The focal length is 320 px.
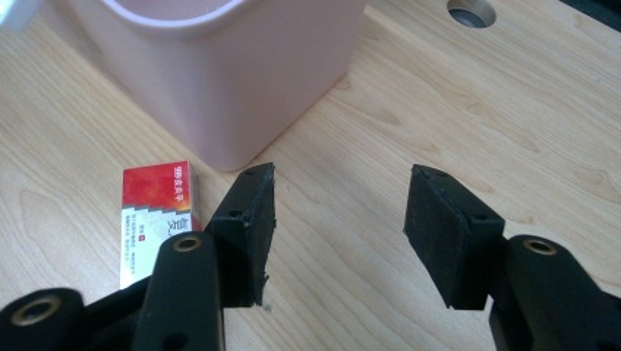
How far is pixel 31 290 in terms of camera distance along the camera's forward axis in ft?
0.60

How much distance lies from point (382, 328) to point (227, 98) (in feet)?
0.51

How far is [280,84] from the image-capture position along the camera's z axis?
182 millimetres

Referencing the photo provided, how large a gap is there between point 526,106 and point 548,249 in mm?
255

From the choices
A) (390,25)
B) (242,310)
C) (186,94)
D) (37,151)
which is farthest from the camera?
(390,25)

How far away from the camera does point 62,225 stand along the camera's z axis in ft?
0.66

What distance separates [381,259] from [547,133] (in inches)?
7.11

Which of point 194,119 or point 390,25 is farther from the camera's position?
point 390,25

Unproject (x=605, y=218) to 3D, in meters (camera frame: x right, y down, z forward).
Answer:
(0.215, 0.032, 0.230)

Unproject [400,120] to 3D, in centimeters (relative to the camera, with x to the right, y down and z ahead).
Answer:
(7.2, -4.3, 25.3)

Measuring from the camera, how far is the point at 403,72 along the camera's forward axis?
10.84 inches

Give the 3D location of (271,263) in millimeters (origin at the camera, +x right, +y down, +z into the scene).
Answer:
(-24, 56, 199)

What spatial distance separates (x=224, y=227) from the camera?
0.241 ft

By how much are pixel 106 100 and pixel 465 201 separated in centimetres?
26.1

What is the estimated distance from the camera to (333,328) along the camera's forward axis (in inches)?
7.32

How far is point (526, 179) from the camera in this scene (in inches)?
9.41

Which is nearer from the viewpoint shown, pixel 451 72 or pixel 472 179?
pixel 472 179

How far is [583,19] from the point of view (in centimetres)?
32.4

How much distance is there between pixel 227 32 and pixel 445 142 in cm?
19.0

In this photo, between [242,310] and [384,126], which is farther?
[384,126]

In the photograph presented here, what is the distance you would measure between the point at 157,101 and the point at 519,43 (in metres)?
0.32

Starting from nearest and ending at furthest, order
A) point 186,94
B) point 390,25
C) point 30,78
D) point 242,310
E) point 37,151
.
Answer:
point 186,94 < point 242,310 < point 37,151 < point 30,78 < point 390,25

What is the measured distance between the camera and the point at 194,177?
0.683ft
